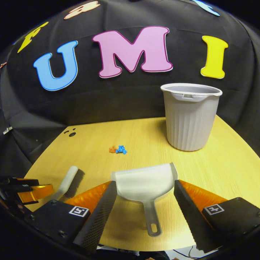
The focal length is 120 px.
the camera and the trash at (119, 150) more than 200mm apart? yep
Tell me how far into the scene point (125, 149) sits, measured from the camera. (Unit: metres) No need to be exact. 0.47m
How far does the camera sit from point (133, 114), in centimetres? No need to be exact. 63cm
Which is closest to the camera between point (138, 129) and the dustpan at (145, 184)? the dustpan at (145, 184)
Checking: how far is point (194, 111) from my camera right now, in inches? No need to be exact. 11in
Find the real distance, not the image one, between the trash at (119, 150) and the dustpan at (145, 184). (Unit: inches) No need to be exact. 7in
